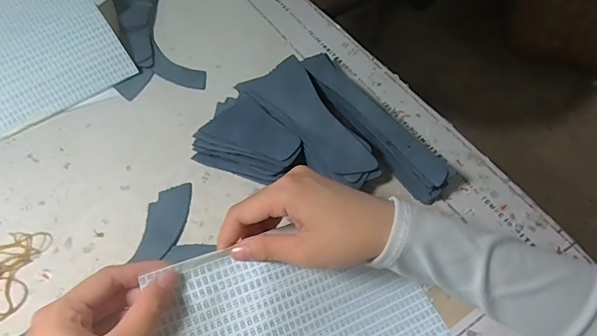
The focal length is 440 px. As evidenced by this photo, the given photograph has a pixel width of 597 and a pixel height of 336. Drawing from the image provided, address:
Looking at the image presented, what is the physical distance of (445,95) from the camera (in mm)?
1681

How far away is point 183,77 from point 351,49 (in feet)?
0.65

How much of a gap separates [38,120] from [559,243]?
20.55 inches

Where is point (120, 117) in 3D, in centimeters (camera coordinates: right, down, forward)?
(-19.1, -5.4, 47.0)

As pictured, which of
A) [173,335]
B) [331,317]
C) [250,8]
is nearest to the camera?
[173,335]

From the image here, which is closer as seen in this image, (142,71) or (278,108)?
(278,108)

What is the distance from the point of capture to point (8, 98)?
46.5 centimetres

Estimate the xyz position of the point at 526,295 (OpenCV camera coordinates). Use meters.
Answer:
(0.146, 0.082, 0.281)

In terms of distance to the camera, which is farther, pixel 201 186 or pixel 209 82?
pixel 209 82

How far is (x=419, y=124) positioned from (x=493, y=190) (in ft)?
0.32

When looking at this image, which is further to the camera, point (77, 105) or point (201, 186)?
point (77, 105)

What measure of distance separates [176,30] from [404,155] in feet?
1.10

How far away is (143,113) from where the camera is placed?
47.2cm

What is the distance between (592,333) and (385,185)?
19.4 centimetres

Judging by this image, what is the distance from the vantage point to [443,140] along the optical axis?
0.44 m

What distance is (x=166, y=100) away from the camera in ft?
1.59

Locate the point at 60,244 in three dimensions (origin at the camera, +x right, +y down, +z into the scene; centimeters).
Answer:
(-20.9, 6.7, 38.5)

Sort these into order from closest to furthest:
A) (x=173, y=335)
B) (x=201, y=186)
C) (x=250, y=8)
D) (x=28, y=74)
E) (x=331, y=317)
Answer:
1. (x=173, y=335)
2. (x=331, y=317)
3. (x=201, y=186)
4. (x=28, y=74)
5. (x=250, y=8)

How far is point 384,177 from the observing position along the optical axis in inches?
16.62

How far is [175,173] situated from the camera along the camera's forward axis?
425 millimetres

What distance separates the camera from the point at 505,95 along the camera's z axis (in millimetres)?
1605

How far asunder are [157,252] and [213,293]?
0.336ft

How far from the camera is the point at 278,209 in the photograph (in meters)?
0.29
